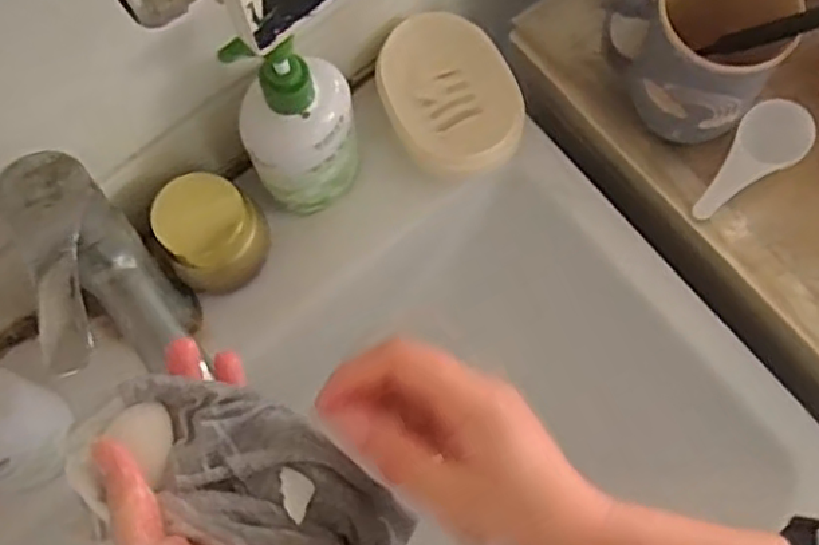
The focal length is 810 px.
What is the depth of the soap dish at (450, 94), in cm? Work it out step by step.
Opposite edges: (449, 12), (449, 176)
Physical span ≈ 11.8 cm
Span in pixels = 176 − 12 = 164 px
Distance = focal length × physical span ÷ span in pixels = 810 × 11.8 ÷ 164 = 58.3 cm
